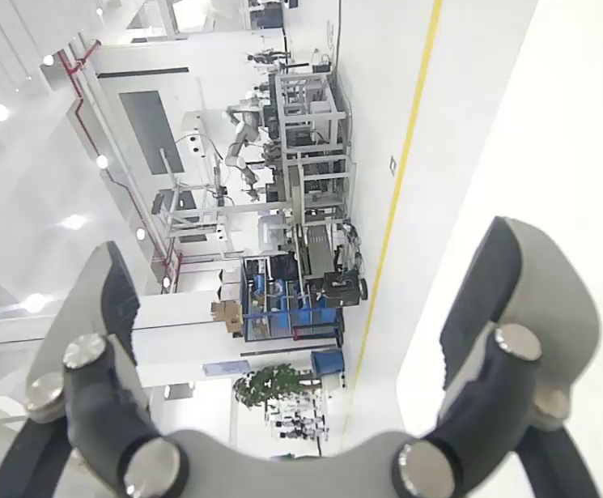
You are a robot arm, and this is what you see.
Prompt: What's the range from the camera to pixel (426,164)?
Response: 2.26 m

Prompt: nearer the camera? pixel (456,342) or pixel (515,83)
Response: Pixel (456,342)

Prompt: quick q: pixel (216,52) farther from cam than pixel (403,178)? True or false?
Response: True

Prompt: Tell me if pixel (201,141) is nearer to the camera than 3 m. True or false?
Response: False

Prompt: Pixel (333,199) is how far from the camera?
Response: 4.90 m

